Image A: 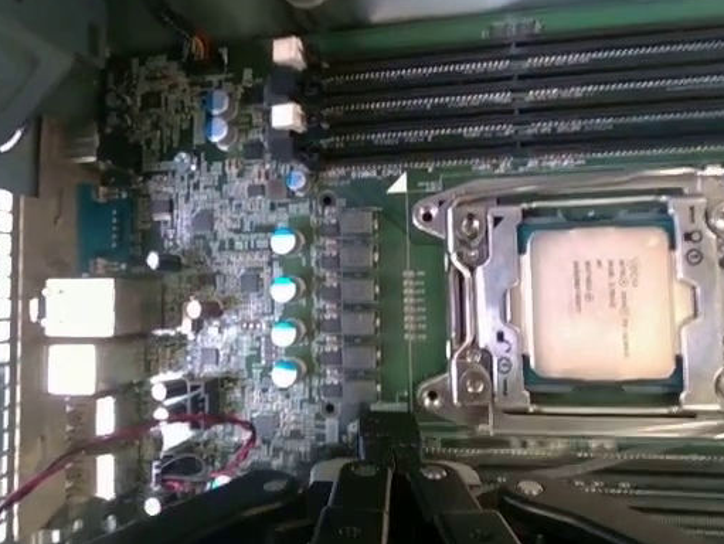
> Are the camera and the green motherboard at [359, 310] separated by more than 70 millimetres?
yes
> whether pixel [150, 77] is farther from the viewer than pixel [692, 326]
yes
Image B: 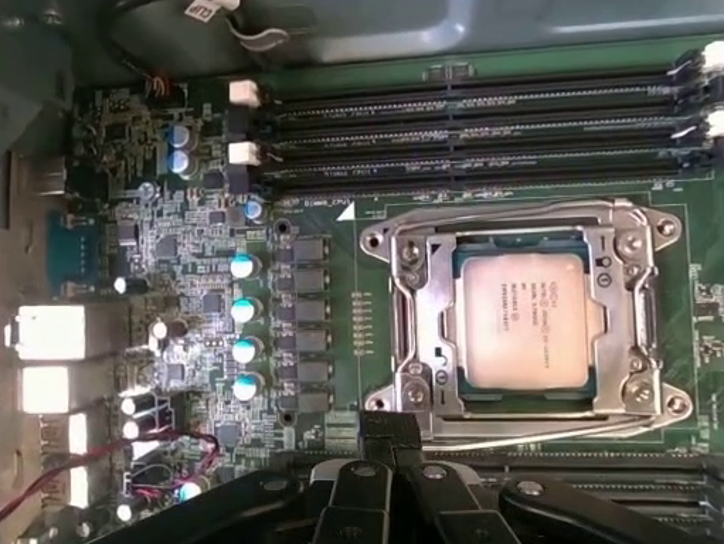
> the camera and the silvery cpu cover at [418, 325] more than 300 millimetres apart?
no
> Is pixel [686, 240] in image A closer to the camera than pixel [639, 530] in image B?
no
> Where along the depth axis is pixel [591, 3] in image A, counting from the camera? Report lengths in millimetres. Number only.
167
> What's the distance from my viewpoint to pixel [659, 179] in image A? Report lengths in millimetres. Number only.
159
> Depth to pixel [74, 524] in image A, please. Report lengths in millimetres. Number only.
171
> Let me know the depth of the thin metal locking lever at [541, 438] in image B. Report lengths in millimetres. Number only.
182
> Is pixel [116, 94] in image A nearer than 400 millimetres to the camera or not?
yes
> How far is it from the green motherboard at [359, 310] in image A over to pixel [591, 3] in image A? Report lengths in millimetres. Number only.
116
